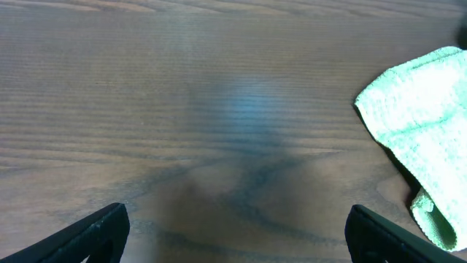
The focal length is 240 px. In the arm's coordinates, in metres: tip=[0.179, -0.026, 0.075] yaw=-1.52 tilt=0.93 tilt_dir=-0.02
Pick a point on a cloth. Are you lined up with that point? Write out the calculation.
Cloth: pixel (425, 109)
Spot straight below the gripper: (222, 232)
Error right in the picture: about 0.197 m
Error up in the picture: about 0.113 m
Picture right, in the arm's axes = (cos(yaw), sin(yaw)) = (cos(-1.52), sin(-1.52)) = (0.051, -0.999)
Picture up, in the arm's axes = (-sin(yaw), cos(yaw)) = (0.999, 0.051)
Move = error right * picture right + error up * picture up = 0.197 * (0.051, -0.999) + 0.113 * (0.999, 0.051) = (0.123, -0.191) m
New position = tip + move = (0.179, -0.026) + (0.123, -0.191) = (0.302, -0.217) m
Length of the move = sqrt(0.123^2 + (-0.191)^2) = 0.227 m
Lined up (within 0.02 m)? 0.227 >= 0.02, so no
